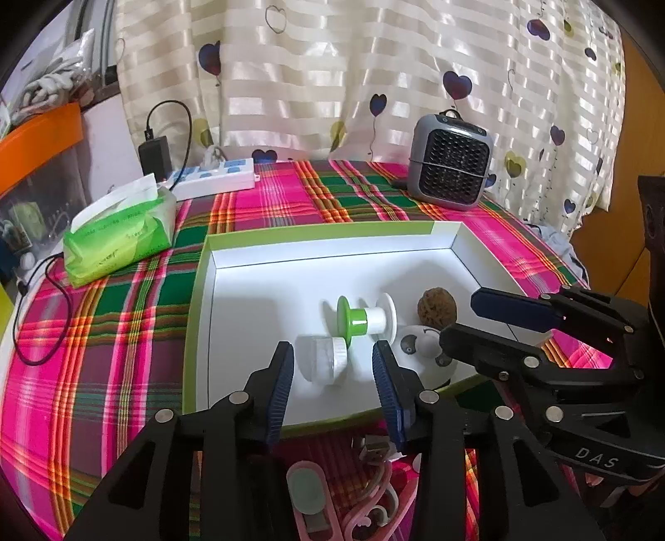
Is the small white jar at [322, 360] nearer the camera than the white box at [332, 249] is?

Yes

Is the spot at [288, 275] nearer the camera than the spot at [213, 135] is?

Yes

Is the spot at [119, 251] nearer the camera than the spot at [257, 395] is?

No

